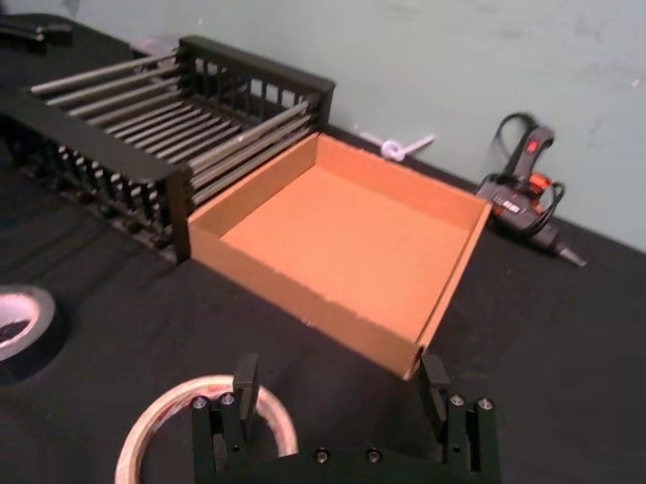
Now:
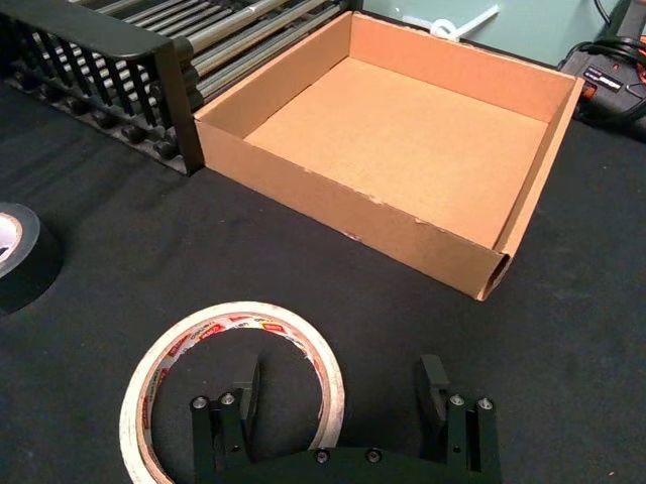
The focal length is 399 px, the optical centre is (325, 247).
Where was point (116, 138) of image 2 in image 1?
[116, 228]
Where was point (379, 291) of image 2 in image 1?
[328, 370]
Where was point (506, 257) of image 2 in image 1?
[422, 347]
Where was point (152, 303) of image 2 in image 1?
[143, 375]
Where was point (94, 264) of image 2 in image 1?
[94, 340]
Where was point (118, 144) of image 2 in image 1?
[117, 233]
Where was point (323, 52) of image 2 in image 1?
[293, 165]
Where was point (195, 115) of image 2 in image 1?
[188, 219]
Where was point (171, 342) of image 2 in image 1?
[160, 408]
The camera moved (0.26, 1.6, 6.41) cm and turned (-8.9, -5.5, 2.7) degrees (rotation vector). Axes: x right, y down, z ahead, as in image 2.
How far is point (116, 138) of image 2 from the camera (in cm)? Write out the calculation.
Same point in image 1: (116, 228)
Lens distortion: small
With the camera's turn undone = (116, 228) rotated by (8.9, 5.5, -2.7) degrees = (157, 176)
Disparity in x = 157 - 116 = 41 px
Pixels from centre = 157 - 325 = -168 px
Depth = (focal length * move right - pixels from centre * move ahead) / disparity = (399 * 0.26 - (-168) * 6.41) / 41 = (103.74 - (-1076.88)) / 41 = 1180.62 / 41 = 28.8 cm
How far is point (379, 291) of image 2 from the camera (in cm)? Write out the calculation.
Same point in image 1: (328, 370)
Lens distortion: small
With the camera's turn undone = (328, 370) rotated by (8.9, 5.5, -2.7) degrees = (370, 304)
Disparity in y = 304 - 291 = 13 px
Pixels from centre = 304 - 247 = 57 px
Depth = (focal length * move down - pixels from centre * move ahead) / disparity = (399 * 1.6 - 57 * 6.41) / 13 = (638.4 - 365.37) / 13 = 273.03 / 13 = 21.0 cm
